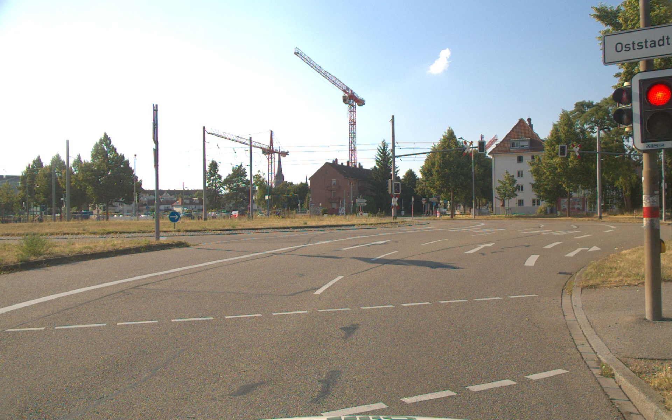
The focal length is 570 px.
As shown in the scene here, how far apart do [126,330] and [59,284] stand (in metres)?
5.11

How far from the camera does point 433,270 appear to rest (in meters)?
13.6

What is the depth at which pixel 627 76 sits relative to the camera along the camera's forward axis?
16.8 m

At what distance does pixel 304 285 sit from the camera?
11118mm

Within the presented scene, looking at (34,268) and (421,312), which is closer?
(421,312)

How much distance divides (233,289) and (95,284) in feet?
9.70

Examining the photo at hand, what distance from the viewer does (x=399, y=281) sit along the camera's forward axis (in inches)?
465

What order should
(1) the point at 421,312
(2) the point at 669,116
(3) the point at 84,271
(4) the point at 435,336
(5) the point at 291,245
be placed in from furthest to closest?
(5) the point at 291,245
(2) the point at 669,116
(3) the point at 84,271
(1) the point at 421,312
(4) the point at 435,336

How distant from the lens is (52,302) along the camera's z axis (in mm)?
9160

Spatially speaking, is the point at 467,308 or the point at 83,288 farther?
the point at 83,288

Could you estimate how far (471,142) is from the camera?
47891 mm

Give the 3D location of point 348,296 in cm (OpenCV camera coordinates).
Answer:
(13, 148, 979)

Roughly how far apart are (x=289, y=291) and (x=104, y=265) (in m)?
6.87

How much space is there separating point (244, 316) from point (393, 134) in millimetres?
41603

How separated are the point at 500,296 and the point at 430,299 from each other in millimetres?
1308

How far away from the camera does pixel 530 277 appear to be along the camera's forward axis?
12318mm

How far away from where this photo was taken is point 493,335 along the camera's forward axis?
694 cm

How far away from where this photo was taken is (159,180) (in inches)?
842

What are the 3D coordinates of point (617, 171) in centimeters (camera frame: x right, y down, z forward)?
(3056, -367, 6262)

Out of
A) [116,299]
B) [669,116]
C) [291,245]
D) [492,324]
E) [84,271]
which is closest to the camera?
[492,324]

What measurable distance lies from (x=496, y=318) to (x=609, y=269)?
5.88 metres

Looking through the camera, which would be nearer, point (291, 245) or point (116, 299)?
point (116, 299)

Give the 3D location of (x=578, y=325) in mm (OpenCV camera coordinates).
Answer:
(3129, 1494, 7455)
